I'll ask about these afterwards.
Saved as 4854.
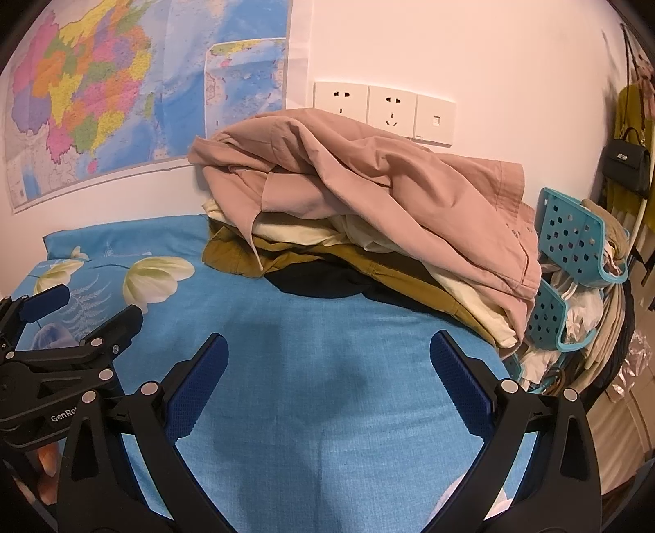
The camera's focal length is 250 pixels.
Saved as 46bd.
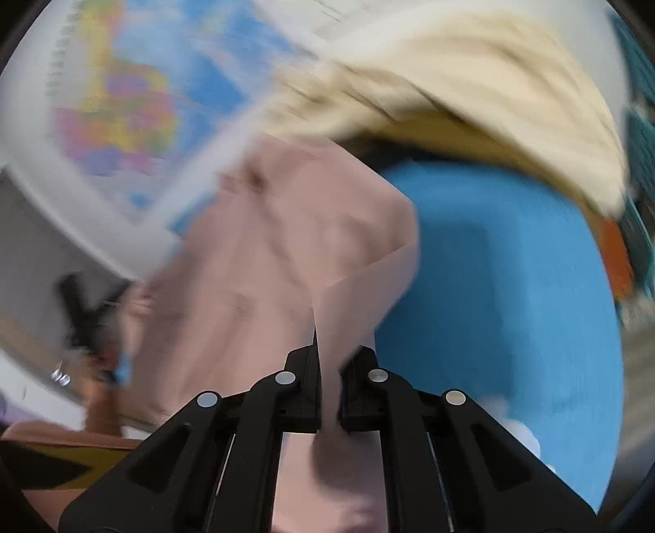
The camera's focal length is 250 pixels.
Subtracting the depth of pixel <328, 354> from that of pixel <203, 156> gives 396 mm.
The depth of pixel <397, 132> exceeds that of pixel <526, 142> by 86 mm.
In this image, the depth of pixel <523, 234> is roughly 136 mm.
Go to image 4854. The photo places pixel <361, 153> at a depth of 255 mm.
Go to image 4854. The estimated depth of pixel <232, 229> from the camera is 295 mm.
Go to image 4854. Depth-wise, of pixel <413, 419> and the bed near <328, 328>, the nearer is pixel <413, 419>.
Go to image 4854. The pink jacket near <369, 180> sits 261 mm from the camera.
